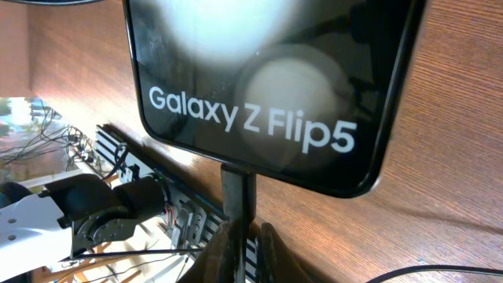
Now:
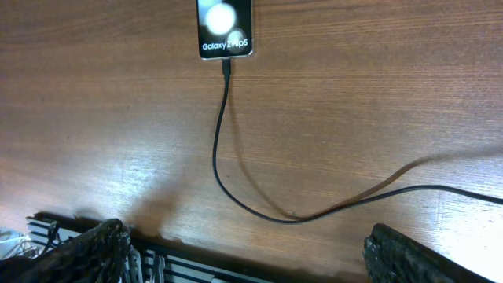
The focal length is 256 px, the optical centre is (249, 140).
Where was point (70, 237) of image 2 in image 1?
[136, 165]
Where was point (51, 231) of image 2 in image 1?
[119, 151]
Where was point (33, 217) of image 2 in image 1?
[102, 127]
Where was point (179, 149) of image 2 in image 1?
hidden
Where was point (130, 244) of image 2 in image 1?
[197, 200]
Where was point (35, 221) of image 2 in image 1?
[104, 132]
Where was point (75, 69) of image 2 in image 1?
out of view
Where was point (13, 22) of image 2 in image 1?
out of view
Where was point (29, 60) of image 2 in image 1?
out of view
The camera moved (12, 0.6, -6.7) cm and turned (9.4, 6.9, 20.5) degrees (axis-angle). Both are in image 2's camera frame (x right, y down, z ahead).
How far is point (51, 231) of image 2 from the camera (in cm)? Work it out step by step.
Match in image 1: (119, 151)
Lens distortion: small
Corrected for the turn = (119, 151) rotated by (-9.4, -6.9, -20.5) degrees = (94, 252)
Disparity in x = 94 − 51 = 43 px
Pixels from centre = 94 − 249 = -155 px
Depth = (focal length × move right − pixels from centre × move ahead) ÷ disparity = (256 × 12 − (-155) × (-6.7)) ÷ 43 = (3072 − 1038.5) ÷ 43 = 2033.5 ÷ 43 = 47.3 cm
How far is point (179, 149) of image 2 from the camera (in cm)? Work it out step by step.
Match in image 1: hidden, so can't triangulate
Depth ≈ 36.2 cm
